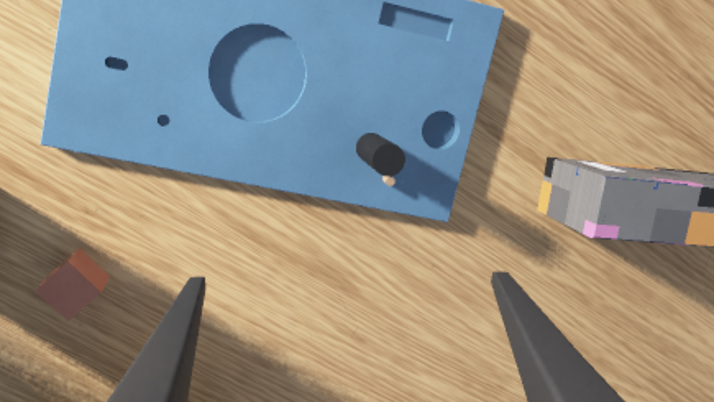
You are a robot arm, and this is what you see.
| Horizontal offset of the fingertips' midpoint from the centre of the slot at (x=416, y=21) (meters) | 0.096 |
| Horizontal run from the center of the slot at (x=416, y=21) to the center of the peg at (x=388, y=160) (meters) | 0.064 |
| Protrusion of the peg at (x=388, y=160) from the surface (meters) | 0.037 |
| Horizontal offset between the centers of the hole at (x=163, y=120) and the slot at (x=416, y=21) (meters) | 0.129 |
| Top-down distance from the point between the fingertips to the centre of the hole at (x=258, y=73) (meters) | 0.056 |
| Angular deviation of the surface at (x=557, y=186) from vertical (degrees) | 0 |
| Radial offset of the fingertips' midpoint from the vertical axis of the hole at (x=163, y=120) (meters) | 0.071 |
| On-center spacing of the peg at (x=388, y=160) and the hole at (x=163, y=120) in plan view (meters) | 0.101 |
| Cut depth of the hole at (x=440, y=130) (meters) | 0.007 |
